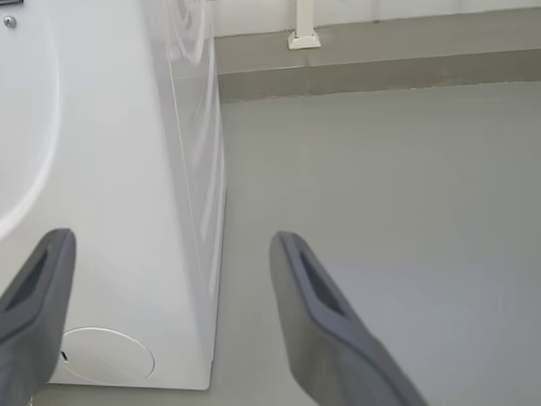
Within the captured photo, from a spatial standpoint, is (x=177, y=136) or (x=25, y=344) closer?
(x=25, y=344)

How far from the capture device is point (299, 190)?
33.46 inches

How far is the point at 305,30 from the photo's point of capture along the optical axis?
3.480 ft

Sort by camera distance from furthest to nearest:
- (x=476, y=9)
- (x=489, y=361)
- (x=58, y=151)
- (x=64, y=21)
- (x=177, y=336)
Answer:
(x=476, y=9) → (x=489, y=361) → (x=177, y=336) → (x=58, y=151) → (x=64, y=21)

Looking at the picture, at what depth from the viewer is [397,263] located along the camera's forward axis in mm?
712

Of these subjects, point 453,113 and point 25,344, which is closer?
point 25,344

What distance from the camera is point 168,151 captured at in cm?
35.1

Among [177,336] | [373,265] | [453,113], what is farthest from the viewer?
[453,113]

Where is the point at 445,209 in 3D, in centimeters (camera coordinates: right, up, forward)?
(25.2, -0.7, 80.3)

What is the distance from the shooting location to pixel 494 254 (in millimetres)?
723

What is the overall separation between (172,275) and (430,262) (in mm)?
409

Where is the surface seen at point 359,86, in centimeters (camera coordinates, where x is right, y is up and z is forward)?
(19.2, 25.5, 112.7)

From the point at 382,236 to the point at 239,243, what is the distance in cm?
20.2

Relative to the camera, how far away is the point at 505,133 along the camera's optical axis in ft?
3.204

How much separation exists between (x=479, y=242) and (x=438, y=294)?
0.122m

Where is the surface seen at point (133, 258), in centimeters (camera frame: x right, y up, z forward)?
(-11.5, -4.8, 41.1)

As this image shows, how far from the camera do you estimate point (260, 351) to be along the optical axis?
0.598m

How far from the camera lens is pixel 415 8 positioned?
1.204m

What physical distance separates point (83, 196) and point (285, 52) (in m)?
0.826

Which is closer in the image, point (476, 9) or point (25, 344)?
point (25, 344)

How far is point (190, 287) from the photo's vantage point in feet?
1.438

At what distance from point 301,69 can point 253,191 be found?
36.7 centimetres

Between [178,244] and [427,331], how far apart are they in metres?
0.350
